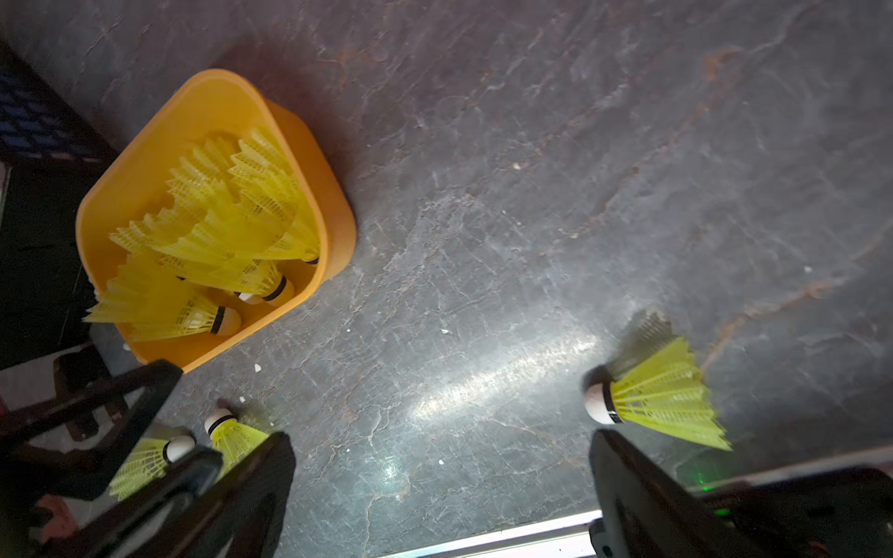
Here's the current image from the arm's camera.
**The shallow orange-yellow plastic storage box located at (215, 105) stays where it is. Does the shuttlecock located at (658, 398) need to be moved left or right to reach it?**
Left.

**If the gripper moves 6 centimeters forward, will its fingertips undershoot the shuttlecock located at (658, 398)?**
Yes.

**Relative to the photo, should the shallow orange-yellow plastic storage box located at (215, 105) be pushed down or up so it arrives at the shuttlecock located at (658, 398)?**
Down.

